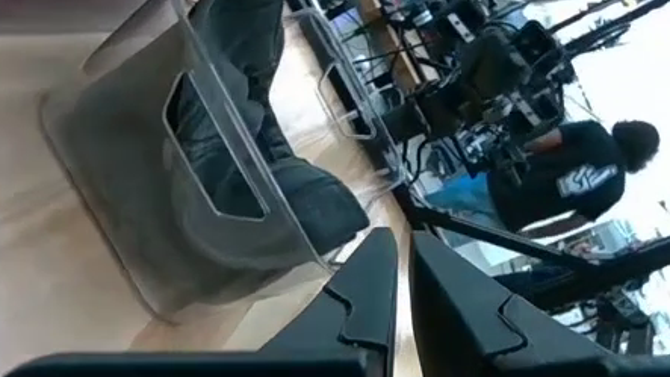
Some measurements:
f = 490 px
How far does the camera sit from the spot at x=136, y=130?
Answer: ~25.6 cm
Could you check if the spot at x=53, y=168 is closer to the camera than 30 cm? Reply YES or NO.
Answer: YES
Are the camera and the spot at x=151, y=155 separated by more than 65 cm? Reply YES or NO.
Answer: NO
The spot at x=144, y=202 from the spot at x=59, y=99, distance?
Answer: ~7.3 cm
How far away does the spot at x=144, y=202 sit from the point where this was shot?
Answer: ~27.4 cm
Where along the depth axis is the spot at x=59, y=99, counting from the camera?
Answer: ~27.5 cm
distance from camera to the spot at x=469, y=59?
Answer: ~54.6 cm
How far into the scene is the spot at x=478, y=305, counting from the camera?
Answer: ~7.0 cm
